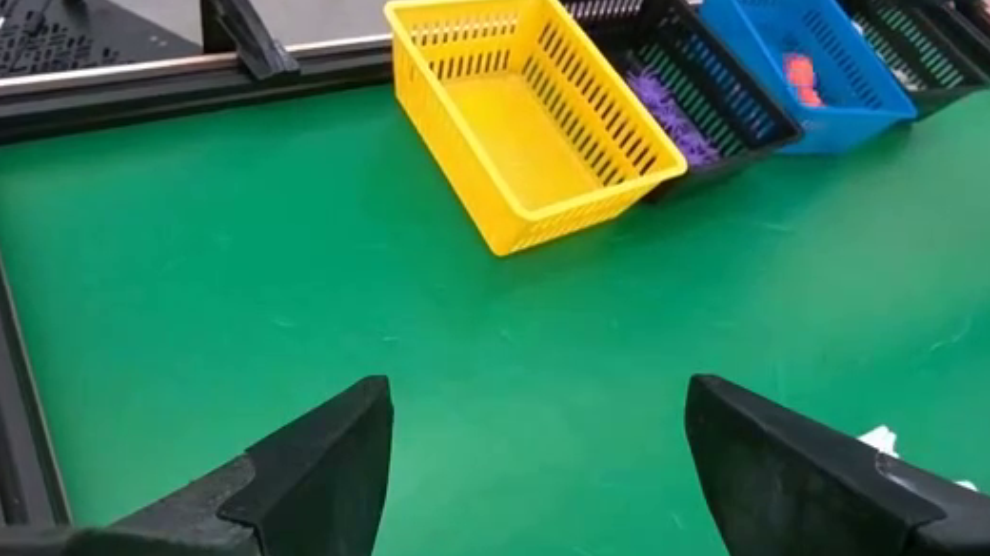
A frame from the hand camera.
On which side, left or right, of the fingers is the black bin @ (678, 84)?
right
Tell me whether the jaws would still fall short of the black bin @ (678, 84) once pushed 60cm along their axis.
No
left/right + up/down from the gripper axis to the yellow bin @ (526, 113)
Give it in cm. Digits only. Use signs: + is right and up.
1.6, 3.4
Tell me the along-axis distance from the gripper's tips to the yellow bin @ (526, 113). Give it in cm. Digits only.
30.4
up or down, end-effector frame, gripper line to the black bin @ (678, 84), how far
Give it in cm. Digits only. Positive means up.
5.0
